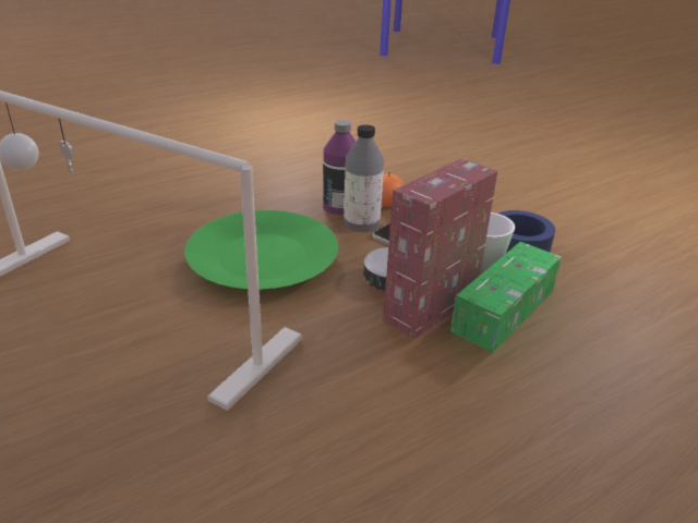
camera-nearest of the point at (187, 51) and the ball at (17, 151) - the ball at (17, 151)
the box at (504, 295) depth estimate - 0.861 m
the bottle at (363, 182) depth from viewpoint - 1.073 m
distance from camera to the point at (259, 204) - 1.204 m
